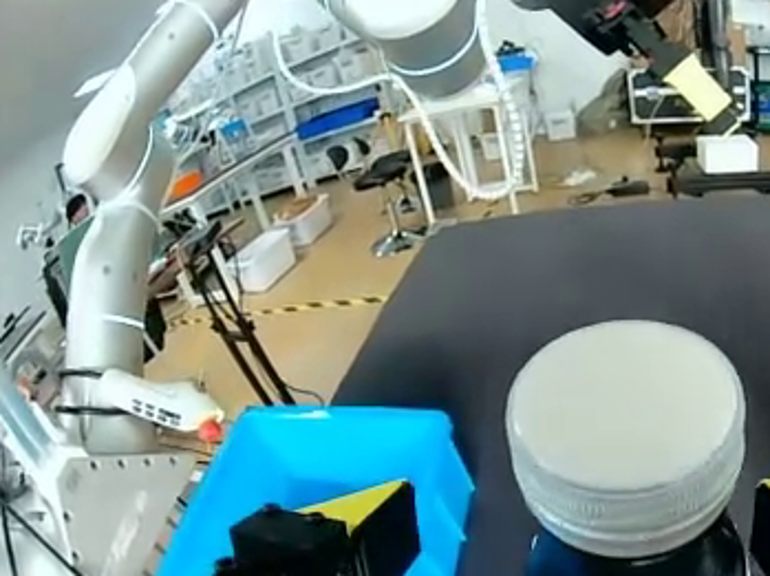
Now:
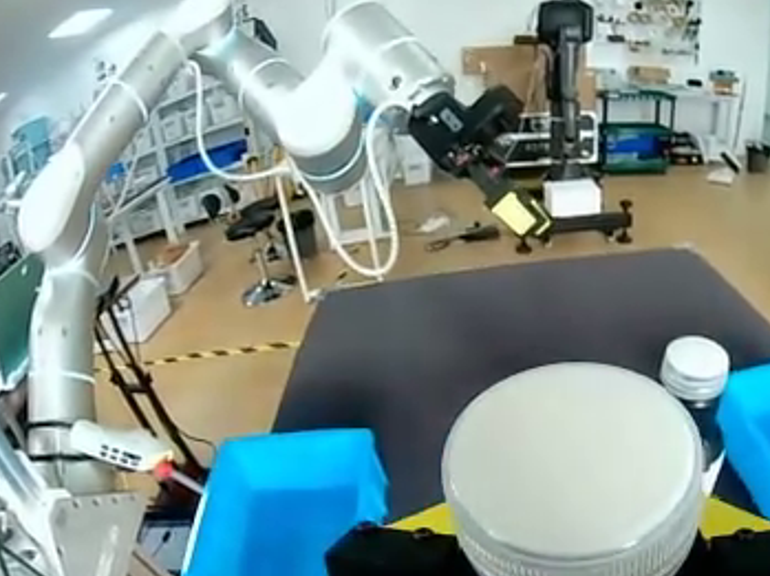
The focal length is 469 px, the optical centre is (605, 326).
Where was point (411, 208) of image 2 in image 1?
[555, 162]
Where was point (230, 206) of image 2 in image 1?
[361, 159]
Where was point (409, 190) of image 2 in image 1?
[553, 145]
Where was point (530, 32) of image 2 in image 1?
out of view
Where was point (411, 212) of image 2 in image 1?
[555, 166]
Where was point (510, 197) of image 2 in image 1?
[690, 65]
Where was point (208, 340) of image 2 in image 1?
[331, 290]
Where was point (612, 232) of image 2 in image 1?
[769, 191]
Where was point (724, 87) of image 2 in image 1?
out of view
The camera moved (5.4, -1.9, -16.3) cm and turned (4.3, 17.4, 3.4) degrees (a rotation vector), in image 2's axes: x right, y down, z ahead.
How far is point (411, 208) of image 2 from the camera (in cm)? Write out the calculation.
In image 1: (555, 162)
Lens distortion: too large to triangulate
Depth ≈ 316.1 cm
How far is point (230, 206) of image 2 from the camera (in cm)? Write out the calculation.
In image 1: (361, 159)
Lens distortion: too large to triangulate
Depth ≈ 203.6 cm
